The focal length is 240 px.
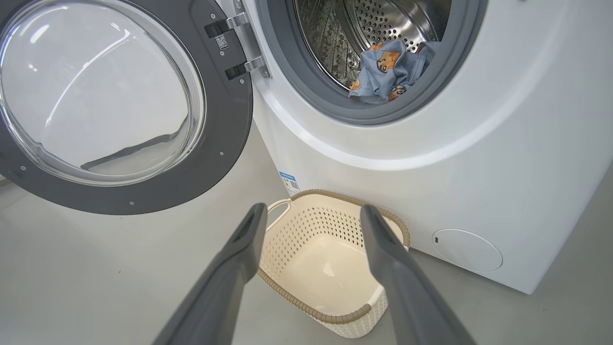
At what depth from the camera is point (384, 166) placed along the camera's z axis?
392 millimetres

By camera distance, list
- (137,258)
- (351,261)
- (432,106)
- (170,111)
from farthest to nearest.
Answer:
(137,258), (351,261), (170,111), (432,106)

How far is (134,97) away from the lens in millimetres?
360

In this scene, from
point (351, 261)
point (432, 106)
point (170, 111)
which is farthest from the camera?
point (351, 261)

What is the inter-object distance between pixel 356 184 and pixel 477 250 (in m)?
0.221

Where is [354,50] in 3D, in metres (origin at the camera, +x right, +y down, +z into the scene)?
(0.127, -0.312, 0.612)

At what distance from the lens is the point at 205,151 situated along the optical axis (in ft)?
1.451

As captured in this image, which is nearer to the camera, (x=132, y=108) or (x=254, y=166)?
(x=132, y=108)

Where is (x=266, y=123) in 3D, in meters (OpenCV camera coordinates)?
(-0.088, -0.102, 0.523)

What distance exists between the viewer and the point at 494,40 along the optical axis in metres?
0.218

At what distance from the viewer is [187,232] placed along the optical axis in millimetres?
727

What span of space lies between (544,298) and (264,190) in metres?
0.687

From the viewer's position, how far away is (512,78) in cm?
22.1

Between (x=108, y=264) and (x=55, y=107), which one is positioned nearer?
(x=55, y=107)

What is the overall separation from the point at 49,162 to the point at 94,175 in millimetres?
60

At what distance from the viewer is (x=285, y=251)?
54.5 centimetres

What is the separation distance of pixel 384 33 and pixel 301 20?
264 millimetres

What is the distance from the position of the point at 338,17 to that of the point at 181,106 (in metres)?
0.446

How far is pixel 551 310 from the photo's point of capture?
0.353 m

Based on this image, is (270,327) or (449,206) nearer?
(449,206)

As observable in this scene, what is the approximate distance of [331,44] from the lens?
0.579m

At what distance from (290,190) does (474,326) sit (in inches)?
18.63

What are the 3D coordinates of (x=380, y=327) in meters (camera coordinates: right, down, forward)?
(0.134, 0.283, 0.416)
